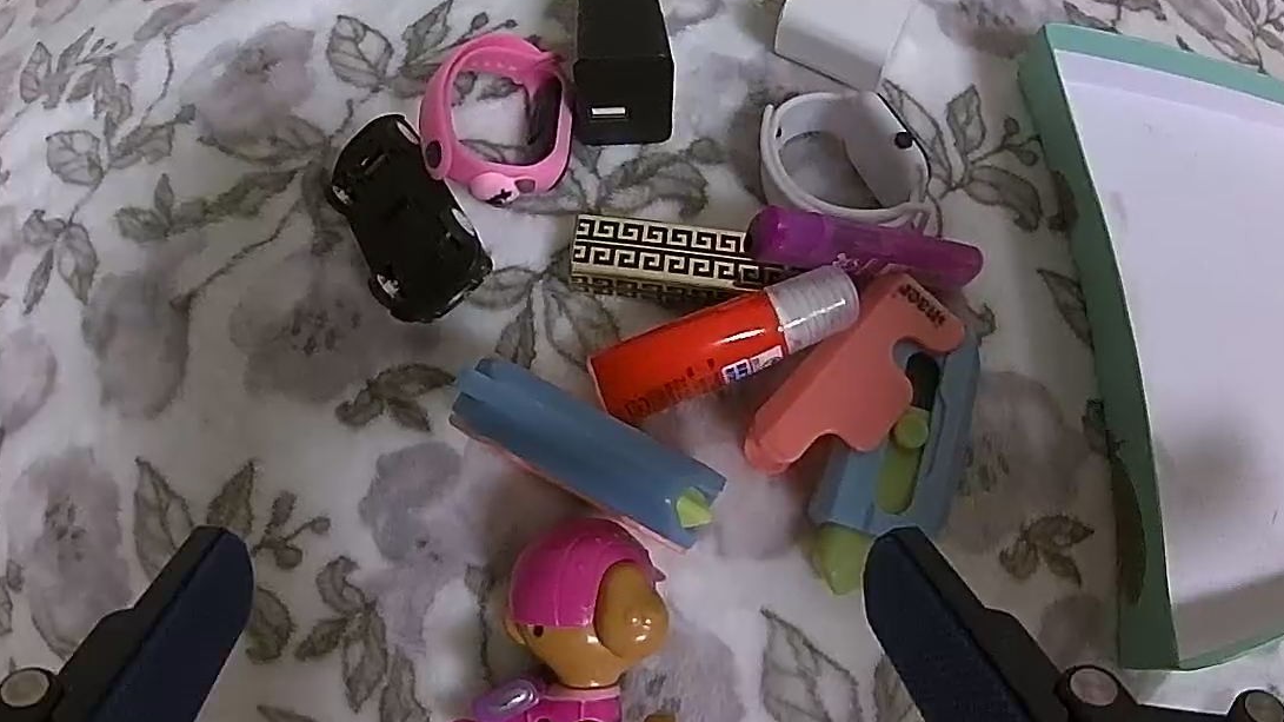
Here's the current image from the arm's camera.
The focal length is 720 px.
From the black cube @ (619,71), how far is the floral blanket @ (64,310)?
Roughly 8.9 in.
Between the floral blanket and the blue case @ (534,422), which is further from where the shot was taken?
That's the floral blanket.
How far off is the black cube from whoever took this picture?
8.2 in or so.
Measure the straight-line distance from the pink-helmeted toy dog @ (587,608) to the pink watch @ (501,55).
It's about 6.7 in.
